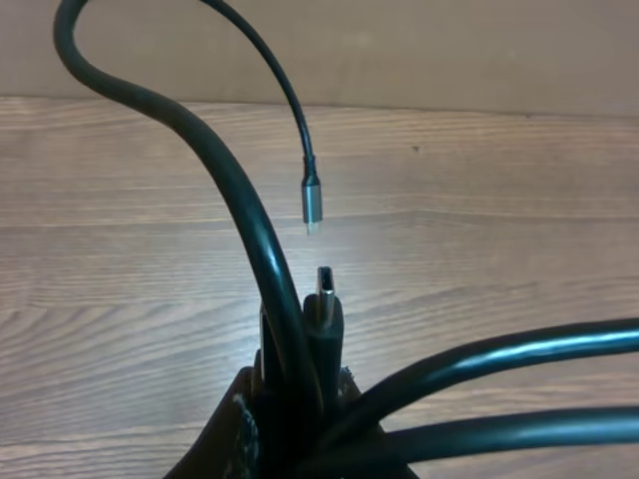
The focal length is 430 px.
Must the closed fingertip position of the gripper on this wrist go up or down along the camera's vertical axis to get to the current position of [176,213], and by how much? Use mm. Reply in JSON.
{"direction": "up", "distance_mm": 63}

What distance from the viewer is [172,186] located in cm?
49.6

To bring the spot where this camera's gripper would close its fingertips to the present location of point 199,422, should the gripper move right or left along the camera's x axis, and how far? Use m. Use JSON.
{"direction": "left", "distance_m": 0.114}

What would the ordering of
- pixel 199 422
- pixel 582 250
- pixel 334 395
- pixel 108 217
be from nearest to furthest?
pixel 334 395 < pixel 199 422 < pixel 108 217 < pixel 582 250

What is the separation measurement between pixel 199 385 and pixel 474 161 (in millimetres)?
456

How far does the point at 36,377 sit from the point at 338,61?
46.4cm

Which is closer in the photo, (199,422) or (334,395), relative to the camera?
(334,395)

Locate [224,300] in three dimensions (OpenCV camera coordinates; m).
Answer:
(-0.103, 0.065, 0.466)

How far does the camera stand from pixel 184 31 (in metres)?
0.442

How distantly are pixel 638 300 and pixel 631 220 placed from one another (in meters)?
0.120

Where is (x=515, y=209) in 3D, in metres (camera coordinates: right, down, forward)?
(0.265, -0.041, 0.593)

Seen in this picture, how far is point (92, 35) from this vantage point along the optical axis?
431 millimetres

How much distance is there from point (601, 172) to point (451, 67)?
0.977ft

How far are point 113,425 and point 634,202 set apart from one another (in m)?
0.738

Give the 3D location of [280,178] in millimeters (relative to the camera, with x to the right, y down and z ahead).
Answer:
(-49, -74, 530)

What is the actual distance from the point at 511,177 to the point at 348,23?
0.315m

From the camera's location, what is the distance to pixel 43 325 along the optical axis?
16.43 inches

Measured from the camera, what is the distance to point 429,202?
566 millimetres

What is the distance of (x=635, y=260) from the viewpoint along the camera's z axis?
0.609 m

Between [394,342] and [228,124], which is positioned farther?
[228,124]

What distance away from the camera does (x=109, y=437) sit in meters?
0.398

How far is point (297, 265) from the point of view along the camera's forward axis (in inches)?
19.59

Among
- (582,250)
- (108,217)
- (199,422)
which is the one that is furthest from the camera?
(582,250)

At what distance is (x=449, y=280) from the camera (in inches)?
21.03

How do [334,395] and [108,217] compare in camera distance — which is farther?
[108,217]

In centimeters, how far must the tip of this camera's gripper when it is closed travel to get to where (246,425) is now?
2.6

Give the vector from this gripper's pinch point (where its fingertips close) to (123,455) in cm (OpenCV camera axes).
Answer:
(-18.0, 16.9, 30.1)
